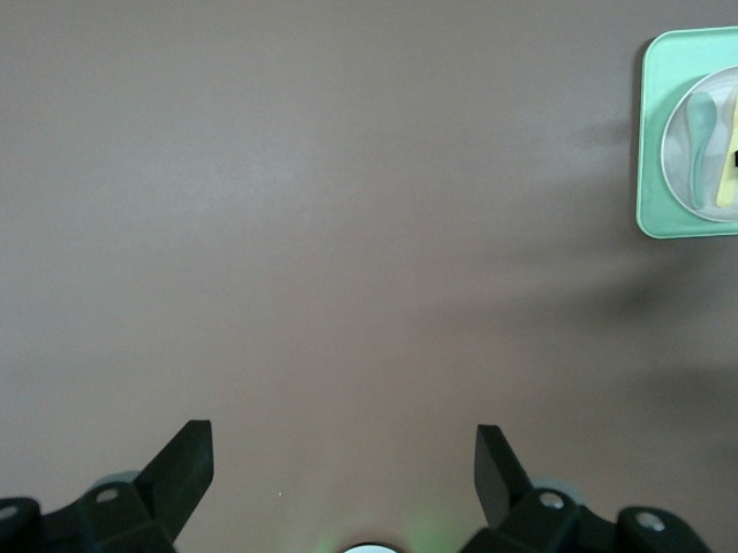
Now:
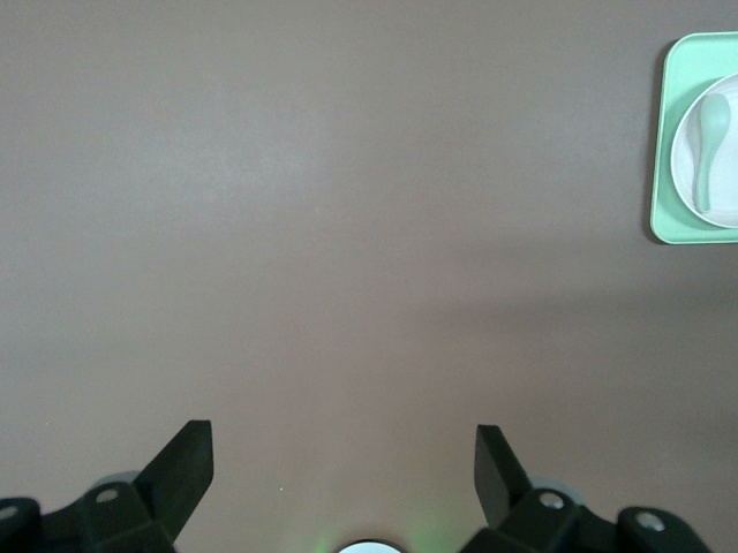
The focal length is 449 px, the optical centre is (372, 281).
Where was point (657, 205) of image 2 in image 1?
[644, 201]
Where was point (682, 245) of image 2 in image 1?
[671, 240]
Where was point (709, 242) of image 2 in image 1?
[700, 235]
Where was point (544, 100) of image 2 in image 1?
[527, 101]
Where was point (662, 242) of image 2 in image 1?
[650, 237]
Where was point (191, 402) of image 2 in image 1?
[191, 407]
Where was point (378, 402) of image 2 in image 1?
[374, 404]
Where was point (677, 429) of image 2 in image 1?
[674, 424]
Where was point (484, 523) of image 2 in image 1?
on the gripper
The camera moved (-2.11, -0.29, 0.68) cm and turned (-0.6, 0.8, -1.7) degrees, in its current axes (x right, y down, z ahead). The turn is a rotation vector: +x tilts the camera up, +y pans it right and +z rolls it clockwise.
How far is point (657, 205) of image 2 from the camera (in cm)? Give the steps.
Same point in image 1: (644, 201)
Lens distortion: small
Without the rotation = (644, 201) rotated by (0.6, -0.8, 1.7) degrees = (638, 205)
Disparity in x = 638 − 657 = -19 px
Pixels from centre = 638 − 372 = 266 px
Depth = (focal length × move right − pixels from centre × move ahead) ÷ disparity = (449 × (-2.11) − 266 × 0.68) ÷ (-19) = (-947.39 − 180.88) ÷ (-19) = -1128.27 ÷ (-19) = 59.4 cm
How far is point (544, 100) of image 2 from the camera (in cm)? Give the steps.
Same point in image 1: (527, 101)
Lens distortion: small
Without the rotation = (527, 101) rotated by (0.6, -0.8, 1.7) degrees = (526, 101)
Disparity in x = 526 − 544 = -18 px
Pixels from centre = 526 − 372 = 154 px
Depth = (focal length × move right − pixels from centre × move ahead) ÷ disparity = (449 × (-2.11) − 154 × 0.68) ÷ (-18) = (-947.39 − 104.72) ÷ (-18) = -1052.11 ÷ (-18) = 58.5 cm
